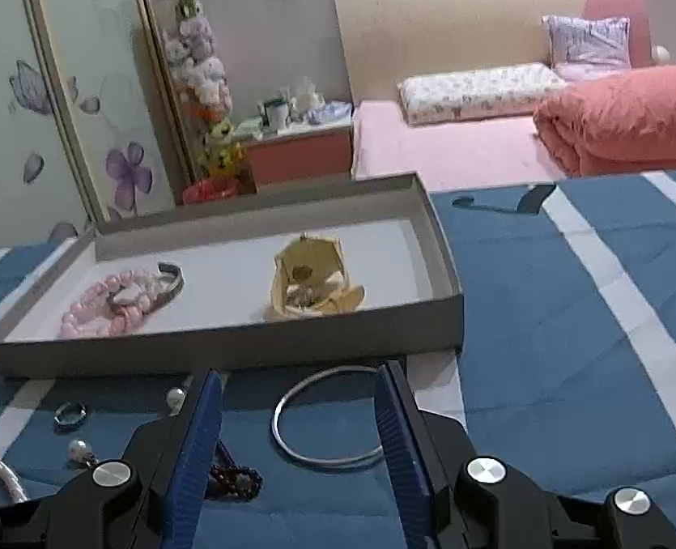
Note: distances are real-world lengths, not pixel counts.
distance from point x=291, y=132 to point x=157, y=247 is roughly 162.4 cm
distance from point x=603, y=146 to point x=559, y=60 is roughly 111.8 cm
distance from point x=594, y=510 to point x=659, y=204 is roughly 40.6 cm
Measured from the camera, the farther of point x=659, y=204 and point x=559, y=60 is point x=559, y=60.
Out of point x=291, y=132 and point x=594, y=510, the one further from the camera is point x=291, y=132.
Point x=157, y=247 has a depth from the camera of 45.7 cm.
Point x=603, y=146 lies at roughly 101.3 cm from the camera.
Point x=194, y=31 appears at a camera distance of 190.1 cm.
